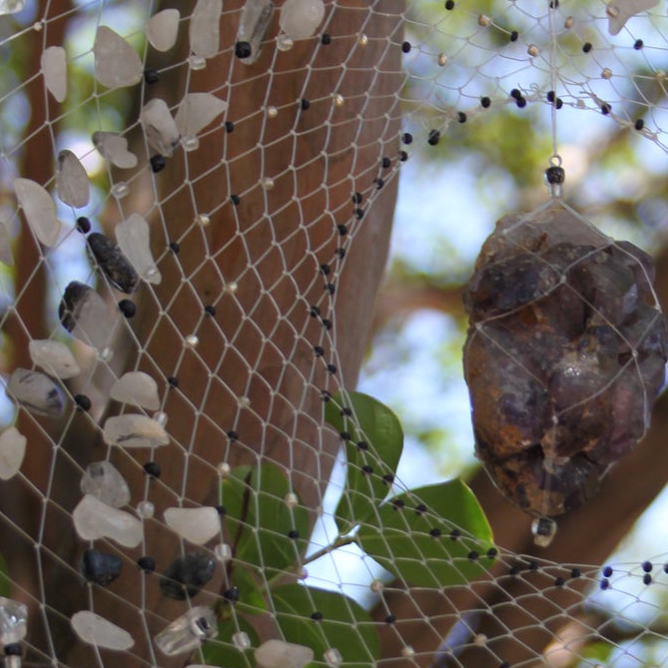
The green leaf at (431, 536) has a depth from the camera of 74.1 centimeters.
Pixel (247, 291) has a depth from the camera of 76.4 centimeters.
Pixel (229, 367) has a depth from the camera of 76.8 centimeters.
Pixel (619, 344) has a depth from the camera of 69.1 centimeters.
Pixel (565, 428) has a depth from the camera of 68.8 centimeters.
